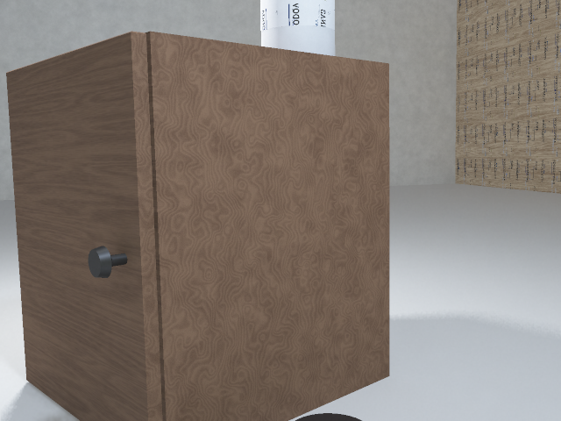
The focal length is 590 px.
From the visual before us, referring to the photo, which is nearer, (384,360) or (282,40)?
(282,40)

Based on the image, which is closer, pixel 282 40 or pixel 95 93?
pixel 95 93

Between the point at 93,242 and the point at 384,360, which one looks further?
the point at 384,360

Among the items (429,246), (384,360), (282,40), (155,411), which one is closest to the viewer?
(155,411)

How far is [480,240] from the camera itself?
176.8 centimetres

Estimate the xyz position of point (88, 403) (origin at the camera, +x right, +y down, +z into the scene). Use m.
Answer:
(-0.196, 0.196, 0.603)

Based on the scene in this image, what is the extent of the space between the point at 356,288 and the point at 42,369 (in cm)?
37.9

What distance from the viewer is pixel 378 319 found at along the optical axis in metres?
0.712

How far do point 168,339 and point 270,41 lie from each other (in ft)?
1.173

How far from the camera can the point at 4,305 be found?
1.118 meters

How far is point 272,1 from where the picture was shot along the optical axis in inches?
26.36

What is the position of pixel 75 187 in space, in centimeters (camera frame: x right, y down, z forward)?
(-20.1, -2.3, 58.1)

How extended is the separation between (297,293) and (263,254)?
6.6 centimetres

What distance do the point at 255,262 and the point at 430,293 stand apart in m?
0.661

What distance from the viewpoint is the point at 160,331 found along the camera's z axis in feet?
1.676

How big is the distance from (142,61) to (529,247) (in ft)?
4.644

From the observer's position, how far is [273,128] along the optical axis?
22.82 inches

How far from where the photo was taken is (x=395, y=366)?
2.519 feet

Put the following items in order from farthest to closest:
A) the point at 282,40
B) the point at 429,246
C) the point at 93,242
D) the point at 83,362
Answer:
the point at 429,246 → the point at 282,40 → the point at 83,362 → the point at 93,242

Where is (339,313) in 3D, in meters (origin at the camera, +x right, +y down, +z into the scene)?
(0.066, 0.116, 0.664)

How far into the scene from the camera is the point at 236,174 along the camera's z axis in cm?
55.2

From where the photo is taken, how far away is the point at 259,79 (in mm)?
564

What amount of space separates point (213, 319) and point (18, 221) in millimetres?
315
